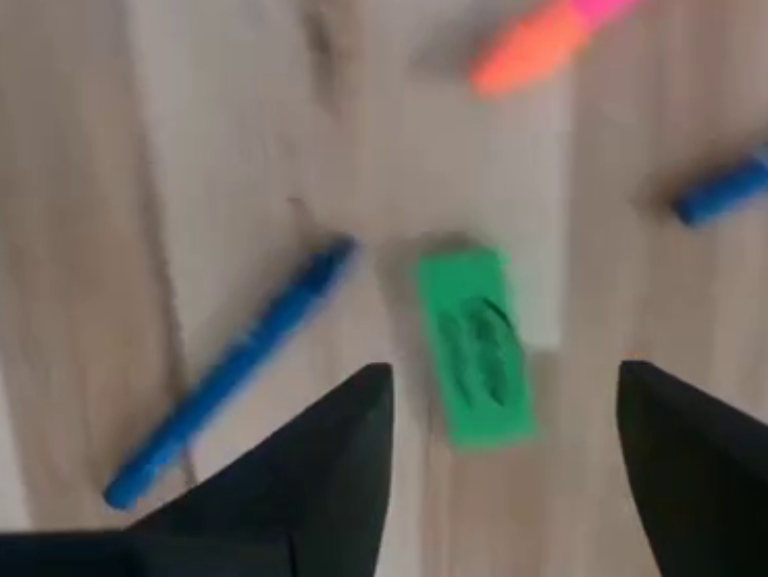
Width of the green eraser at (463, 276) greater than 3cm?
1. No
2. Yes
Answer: 1.
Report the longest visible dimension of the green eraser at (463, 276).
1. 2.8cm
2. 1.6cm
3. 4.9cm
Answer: 3.
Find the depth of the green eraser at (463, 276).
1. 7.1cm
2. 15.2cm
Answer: 2.
